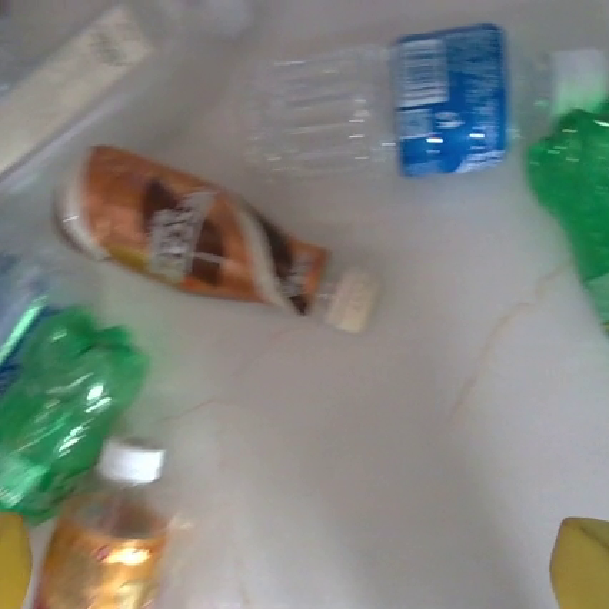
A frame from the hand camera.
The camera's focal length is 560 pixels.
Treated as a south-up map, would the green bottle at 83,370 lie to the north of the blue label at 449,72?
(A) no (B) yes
B
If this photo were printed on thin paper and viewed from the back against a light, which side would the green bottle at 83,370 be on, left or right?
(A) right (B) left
A
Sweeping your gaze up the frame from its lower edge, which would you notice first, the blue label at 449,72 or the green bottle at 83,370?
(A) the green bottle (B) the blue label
A
